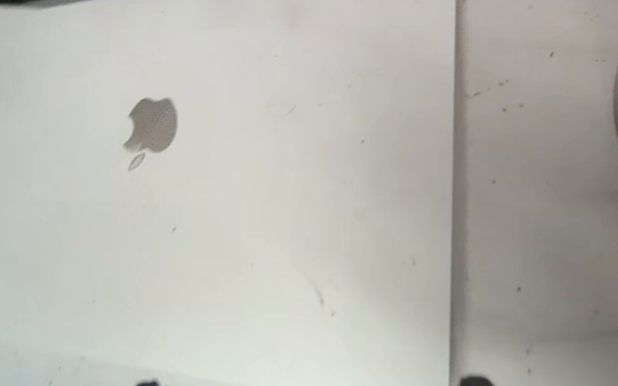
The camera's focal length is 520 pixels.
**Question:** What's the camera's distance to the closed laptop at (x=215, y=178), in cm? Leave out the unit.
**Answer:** 26.5

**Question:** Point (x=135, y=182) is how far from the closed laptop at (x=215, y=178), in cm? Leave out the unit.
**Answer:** 4.6

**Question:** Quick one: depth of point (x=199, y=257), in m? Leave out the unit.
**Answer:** 0.256

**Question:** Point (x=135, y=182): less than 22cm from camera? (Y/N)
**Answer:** N.

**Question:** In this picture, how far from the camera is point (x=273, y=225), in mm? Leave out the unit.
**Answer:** 251

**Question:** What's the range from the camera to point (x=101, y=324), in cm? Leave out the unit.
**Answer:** 25.9

